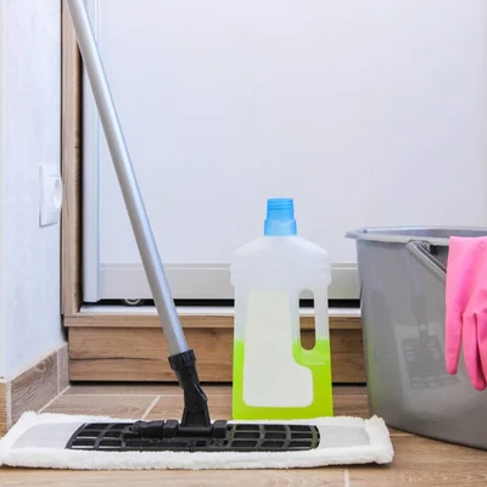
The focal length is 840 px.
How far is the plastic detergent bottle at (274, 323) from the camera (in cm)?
118.8
